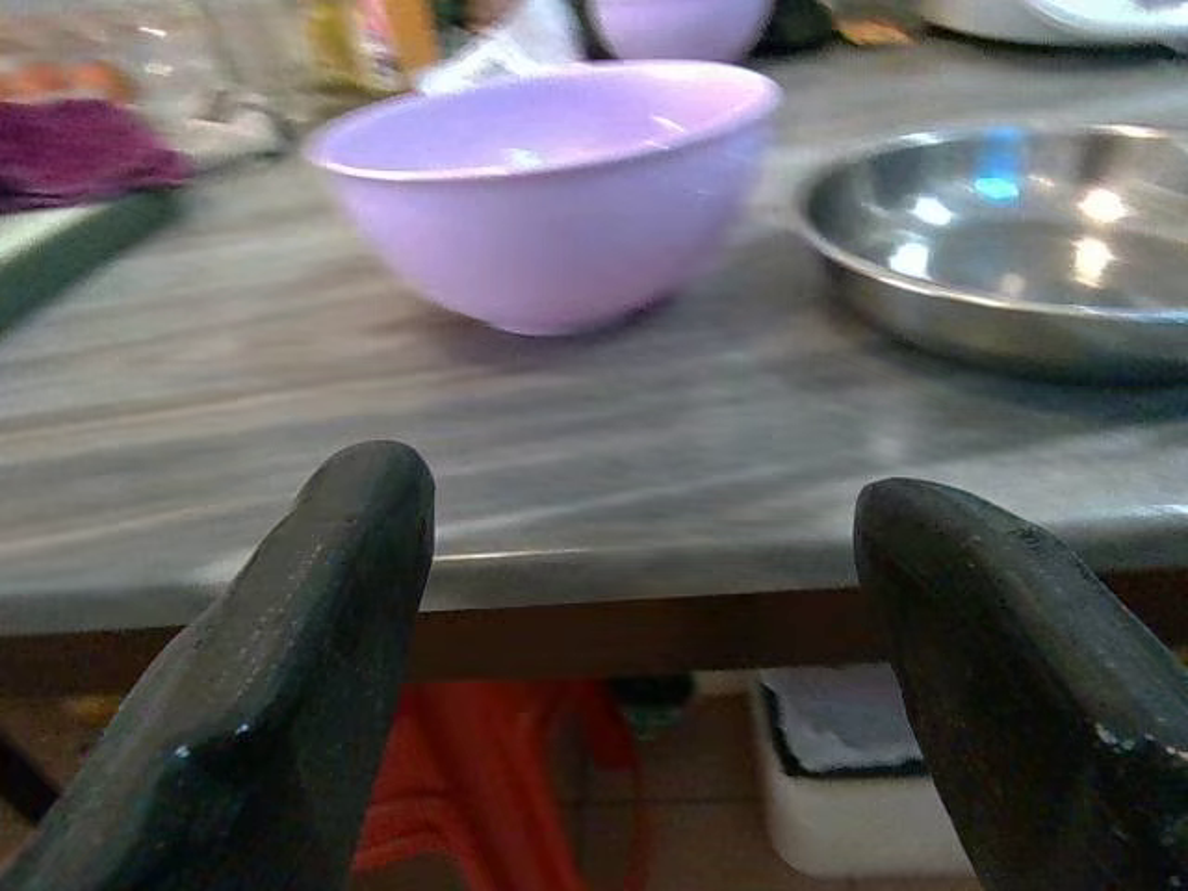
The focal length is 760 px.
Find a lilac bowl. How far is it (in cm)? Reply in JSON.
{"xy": [546, 186], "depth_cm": 18.7}
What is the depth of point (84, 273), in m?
0.361
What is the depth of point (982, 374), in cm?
20.3
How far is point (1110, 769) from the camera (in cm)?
5.6
